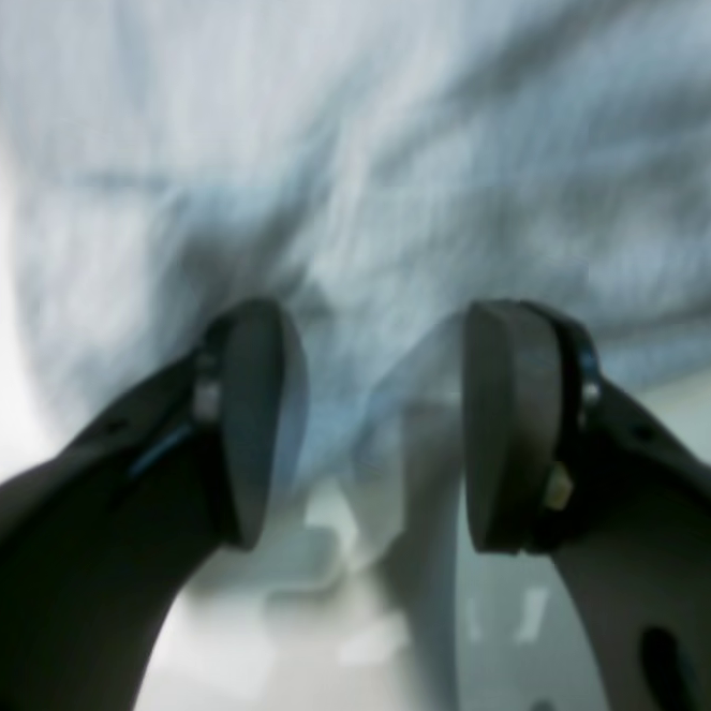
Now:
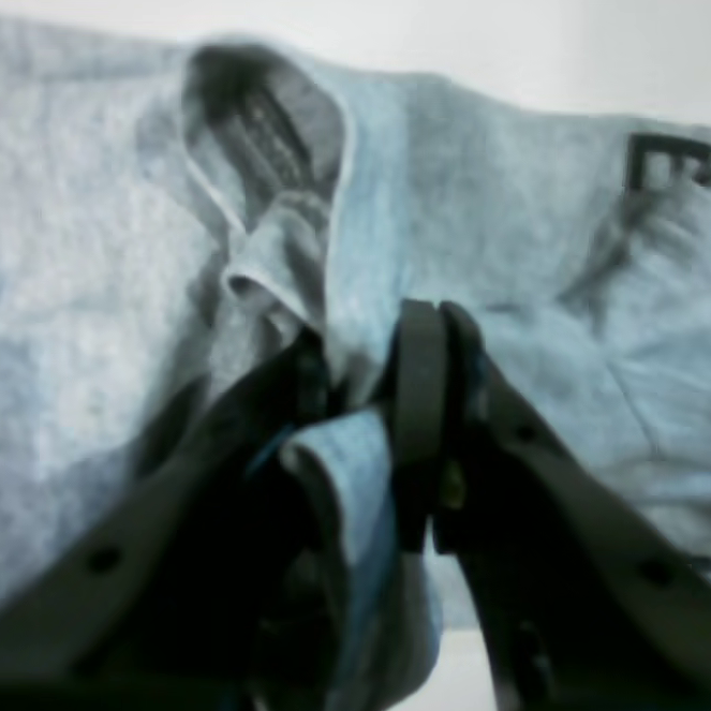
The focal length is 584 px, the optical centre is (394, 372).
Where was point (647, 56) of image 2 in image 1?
out of view
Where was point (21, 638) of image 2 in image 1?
on the gripper
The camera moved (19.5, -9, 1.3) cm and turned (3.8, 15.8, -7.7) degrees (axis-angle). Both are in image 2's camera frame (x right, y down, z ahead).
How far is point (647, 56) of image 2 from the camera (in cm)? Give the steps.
Same point in image 1: out of view, so can't triangulate
Depth: about 20.8 cm
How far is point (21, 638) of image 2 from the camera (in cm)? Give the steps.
Same point in image 1: it moves with the camera, so can't triangulate
Depth: about 5.3 cm
